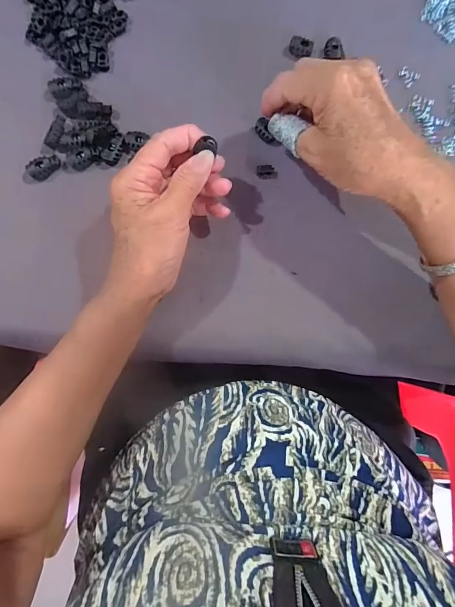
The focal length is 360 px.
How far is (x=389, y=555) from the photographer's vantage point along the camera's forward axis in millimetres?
218

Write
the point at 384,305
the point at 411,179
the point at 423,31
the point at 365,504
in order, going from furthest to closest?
the point at 423,31
the point at 384,305
the point at 365,504
the point at 411,179

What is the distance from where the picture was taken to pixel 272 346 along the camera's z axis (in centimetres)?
31.8

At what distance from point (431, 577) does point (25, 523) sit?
0.893 feet

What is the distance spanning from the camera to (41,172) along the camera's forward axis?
0.313 m

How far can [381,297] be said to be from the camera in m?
0.315

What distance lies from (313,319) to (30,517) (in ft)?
0.879

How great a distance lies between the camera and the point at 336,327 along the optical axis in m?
0.309

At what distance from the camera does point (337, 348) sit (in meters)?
0.310

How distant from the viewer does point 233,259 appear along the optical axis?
0.317 m

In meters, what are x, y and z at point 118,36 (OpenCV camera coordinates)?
(-0.102, -0.250, 0.336)

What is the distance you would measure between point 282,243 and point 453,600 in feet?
0.859

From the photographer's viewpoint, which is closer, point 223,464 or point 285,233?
point 223,464

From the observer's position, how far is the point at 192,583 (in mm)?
188

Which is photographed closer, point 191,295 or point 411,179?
point 411,179

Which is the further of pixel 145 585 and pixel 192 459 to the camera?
pixel 192 459

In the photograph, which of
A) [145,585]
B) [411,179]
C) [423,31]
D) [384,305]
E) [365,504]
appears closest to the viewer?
[145,585]

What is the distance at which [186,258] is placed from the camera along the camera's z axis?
1.029ft

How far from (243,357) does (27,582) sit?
8.84 inches

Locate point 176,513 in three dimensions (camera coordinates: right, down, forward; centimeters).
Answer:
(-3.6, 14.9, 25.3)

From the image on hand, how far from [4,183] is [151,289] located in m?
0.905

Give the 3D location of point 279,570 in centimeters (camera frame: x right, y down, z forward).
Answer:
(2.9, 14.8, 19.8)

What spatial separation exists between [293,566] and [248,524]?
0.121 ft
